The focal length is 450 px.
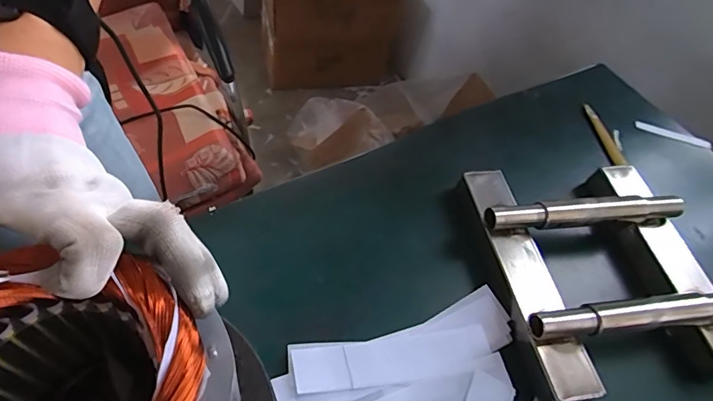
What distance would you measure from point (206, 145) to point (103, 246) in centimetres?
49.8

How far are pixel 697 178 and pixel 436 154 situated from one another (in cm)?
28.2

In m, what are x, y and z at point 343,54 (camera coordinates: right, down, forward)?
(-0.045, -0.451, 1.398)

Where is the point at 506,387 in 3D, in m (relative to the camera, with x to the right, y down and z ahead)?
(0.108, 0.138, 0.346)

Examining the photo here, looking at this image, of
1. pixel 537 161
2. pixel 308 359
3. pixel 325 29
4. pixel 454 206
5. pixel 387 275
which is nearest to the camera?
pixel 308 359

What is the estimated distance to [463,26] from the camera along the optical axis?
1.37m

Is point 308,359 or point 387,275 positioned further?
point 387,275

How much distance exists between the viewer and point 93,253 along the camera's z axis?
0.554 ft

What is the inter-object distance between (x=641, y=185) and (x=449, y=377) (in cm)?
27.5

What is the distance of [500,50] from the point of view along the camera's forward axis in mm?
1280

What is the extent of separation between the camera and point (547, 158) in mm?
510

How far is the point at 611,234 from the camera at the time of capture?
1.487 ft

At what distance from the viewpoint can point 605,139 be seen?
527 mm

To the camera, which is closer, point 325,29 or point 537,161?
point 537,161

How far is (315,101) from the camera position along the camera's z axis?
112.1cm

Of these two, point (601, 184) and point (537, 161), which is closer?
point (601, 184)

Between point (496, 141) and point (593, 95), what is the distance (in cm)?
14.7

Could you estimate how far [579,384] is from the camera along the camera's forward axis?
0.34 metres

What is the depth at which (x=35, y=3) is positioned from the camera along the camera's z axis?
0.21 meters

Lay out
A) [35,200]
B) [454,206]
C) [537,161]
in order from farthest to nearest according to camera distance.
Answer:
[537,161] > [454,206] > [35,200]

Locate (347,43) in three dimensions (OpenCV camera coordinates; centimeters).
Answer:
(-3.2, -47.8, 138.2)

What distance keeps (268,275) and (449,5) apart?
1248 millimetres

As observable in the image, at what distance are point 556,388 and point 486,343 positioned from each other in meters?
0.05
